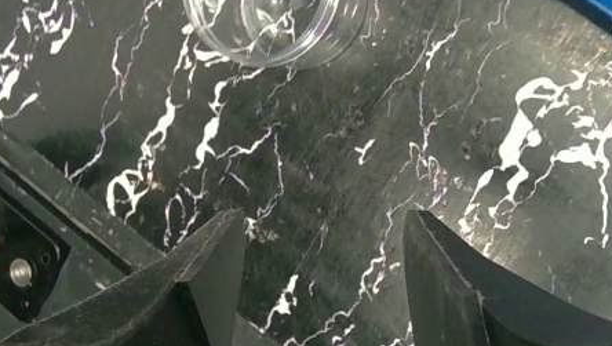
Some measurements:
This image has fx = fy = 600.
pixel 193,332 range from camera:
9.9 cm
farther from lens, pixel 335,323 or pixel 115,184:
Pixel 115,184
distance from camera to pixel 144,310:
8.5 cm
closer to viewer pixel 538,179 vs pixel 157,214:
Pixel 538,179
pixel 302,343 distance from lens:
36.7 cm
